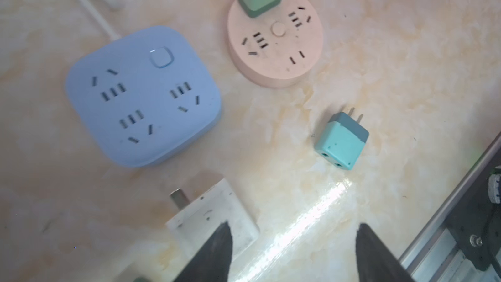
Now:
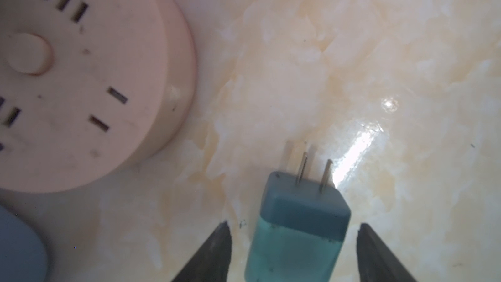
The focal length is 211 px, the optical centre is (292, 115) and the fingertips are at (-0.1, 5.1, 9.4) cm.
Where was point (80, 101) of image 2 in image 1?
[289, 51]
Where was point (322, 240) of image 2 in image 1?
[358, 139]
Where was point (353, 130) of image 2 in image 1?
[368, 112]
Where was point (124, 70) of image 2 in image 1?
[306, 47]
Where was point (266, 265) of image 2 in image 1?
[334, 141]
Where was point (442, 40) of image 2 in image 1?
[406, 90]
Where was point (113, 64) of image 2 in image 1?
[304, 44]
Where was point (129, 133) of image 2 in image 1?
[301, 68]
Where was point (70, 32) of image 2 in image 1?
[293, 29]
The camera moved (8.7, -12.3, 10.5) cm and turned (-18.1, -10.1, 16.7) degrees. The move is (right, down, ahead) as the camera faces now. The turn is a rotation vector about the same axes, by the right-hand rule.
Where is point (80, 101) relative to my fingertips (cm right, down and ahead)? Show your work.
In image 1: (289, 51)
Lens distortion: small
Without the rotation = (289, 51) rotated by (18.1, 10.1, -16.7) degrees = (296, -34)
Shift in x = 296 − 80 = 216 px
Pixels from centre = 296 − 292 = 4 px
Depth = (focal length × move right − pixels from centre × move ahead) ÷ shift = (211 × 8.7 − 4 × 10.5) ÷ 216 = (1835.7 − 42) ÷ 216 = 1793.7 ÷ 216 = 8.3 cm
Right of the camera = (x − centre x) × depth ÷ focal length = (80 − 292) × 8.3 ÷ 211 = -8.3 cm
Down from the camera = (y − centre y) × depth ÷ focal length = (101 − 115) × 8.3 ÷ 211 = -0.6 cm
Offset = (right, down, depth) − fingertips = (-8.3, -0.6, 8.3) − (-0.1, 5.1, 9.4) = (-8.2, -5.7, -1.1) cm
Is that point where the fingertips would close? no
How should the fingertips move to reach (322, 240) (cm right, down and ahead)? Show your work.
In image 1: (358, 139)
Lens distortion: small
Without the rotation = (358, 139) rotated by (18.1, 10.1, -16.7) degrees = (399, 43)
Shift in y = 43 − 240 = -197 px
Pixels from centre = 43 − 115 = -72 px
Depth = (focal length × move down − pixels from centre × move ahead) ÷ shift = (211 × (-12.3) − (-72) × 10.5) ÷ (-197) = (-2595.3 − (-756)) ÷ (-197) = -1839.3 ÷ (-197) = 9.3 cm
Right of the camera ≈ 1.4 cm
Down from the camera ≈ 5.2 cm
Offset = (right, down, depth) − fingertips = (1.4, 5.2, 9.3) − (-0.1, 5.1, 9.4) = (1.5, 0.1, -0.1) cm
Is that point where the fingertips would close? yes
